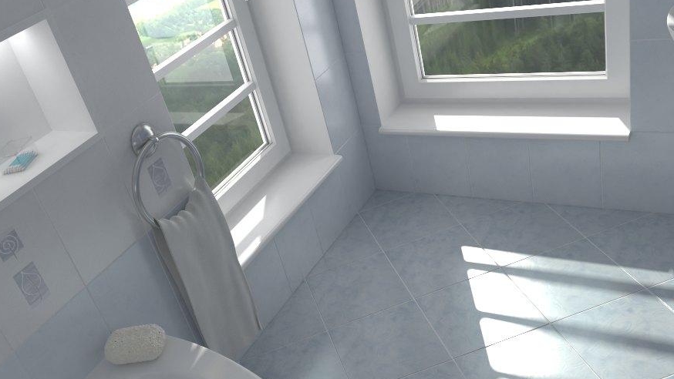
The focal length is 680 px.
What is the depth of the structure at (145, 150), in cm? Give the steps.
Edge pixels: (151, 127), (151, 227)
Actual size ≈ 29.4 cm
Apparent size = 227 - 127 = 100 px
Depth = focal length · actual size / apparent size = 680 · 29.4 / 100 = 199.9 cm
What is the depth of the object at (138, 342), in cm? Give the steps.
Edge pixels: (104, 348), (165, 340)
Actual size ≈ 16.9 cm
Apparent size = √((165 - 104)² + (348 - 340)²) = 62 px
Depth = focal length · actual size / apparent size = 680 · 16.9 / 62 = 185.4 cm
